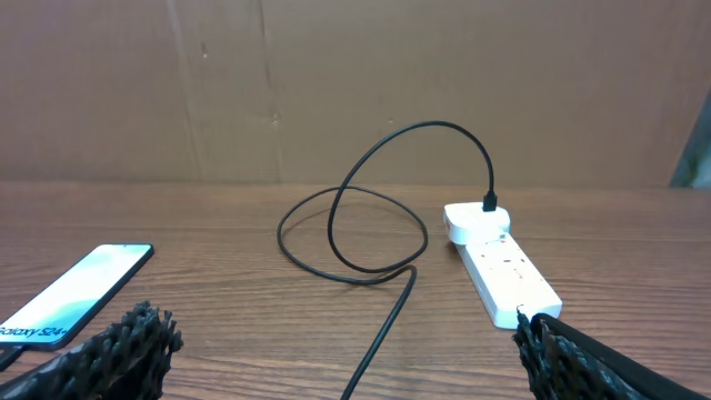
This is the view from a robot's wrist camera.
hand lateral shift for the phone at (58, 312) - left: 11.4in
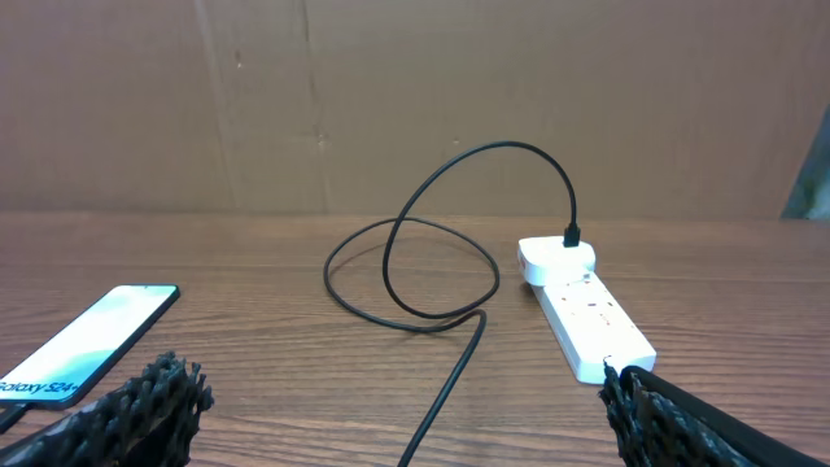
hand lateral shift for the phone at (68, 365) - left: 11.4in
